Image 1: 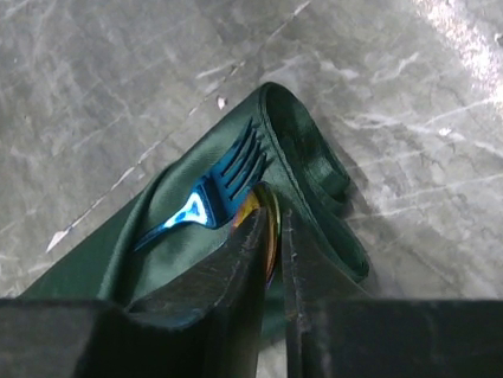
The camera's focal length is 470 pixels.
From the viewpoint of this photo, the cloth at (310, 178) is 16.7 cm away.
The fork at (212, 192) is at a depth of 19.2 cm.
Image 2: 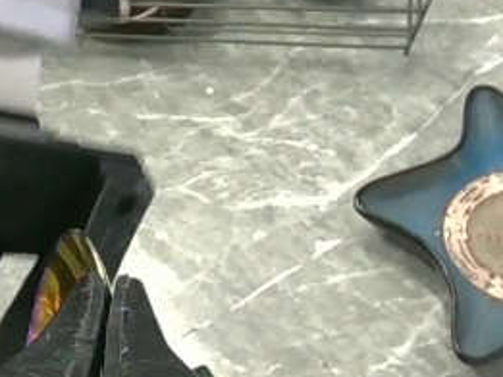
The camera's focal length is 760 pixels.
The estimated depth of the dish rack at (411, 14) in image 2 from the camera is 68.8 cm.
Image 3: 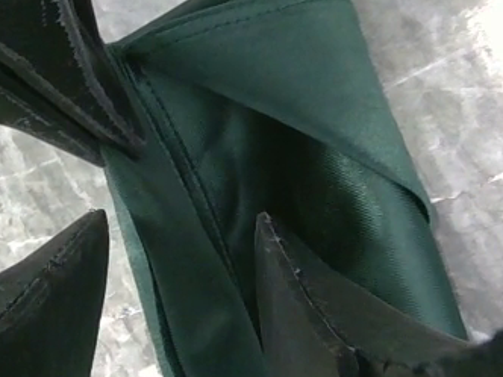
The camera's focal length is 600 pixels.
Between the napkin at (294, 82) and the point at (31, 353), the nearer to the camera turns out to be the point at (31, 353).
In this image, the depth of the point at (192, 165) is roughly 18.9 cm.
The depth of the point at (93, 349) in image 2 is 10.2 cm.
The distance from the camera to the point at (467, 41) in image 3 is 17.1 cm.
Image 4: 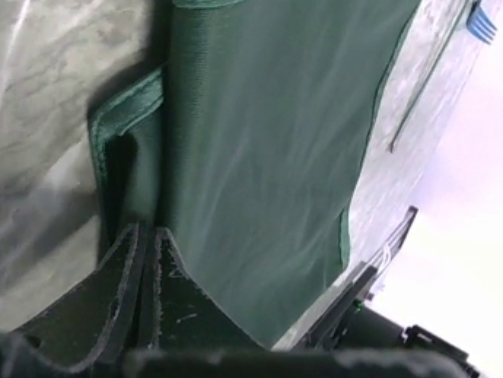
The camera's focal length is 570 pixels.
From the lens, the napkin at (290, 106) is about 23.1 cm away.
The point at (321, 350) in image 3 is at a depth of 7.3 cm.
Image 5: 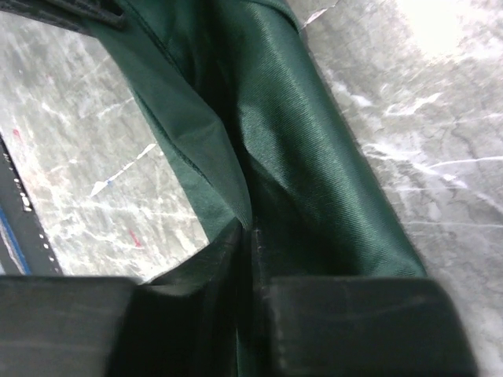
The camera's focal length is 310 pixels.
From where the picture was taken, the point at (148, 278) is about 23.0 cm away.
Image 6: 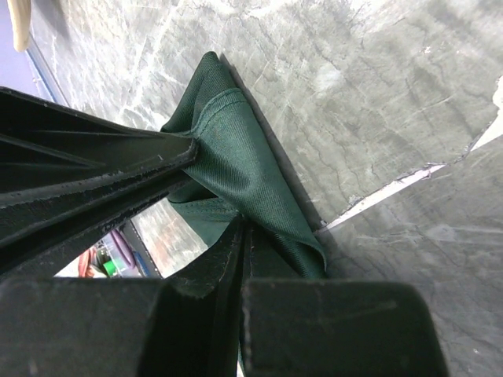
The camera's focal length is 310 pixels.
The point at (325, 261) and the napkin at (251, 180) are 4.3 cm apart.
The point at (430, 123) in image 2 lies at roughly 63.3 cm from the camera.
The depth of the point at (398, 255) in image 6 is 9.6 cm.
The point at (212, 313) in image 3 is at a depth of 16.3 cm.
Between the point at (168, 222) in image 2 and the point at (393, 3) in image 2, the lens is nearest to the point at (168, 222) in image 2.
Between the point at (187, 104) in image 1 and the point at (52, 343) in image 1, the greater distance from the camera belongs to the point at (187, 104) in image 1.
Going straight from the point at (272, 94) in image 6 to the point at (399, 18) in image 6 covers 5.0 cm.
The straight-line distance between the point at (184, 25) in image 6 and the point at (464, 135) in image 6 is 12.3 cm.
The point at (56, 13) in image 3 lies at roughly 9.6 cm from the camera.
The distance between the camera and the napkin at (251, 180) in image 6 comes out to 11.8 cm.
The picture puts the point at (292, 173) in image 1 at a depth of 16.0 cm.
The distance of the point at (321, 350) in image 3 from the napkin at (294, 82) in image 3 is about 10.8 cm.
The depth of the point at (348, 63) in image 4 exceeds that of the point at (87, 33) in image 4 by 15.1 cm.
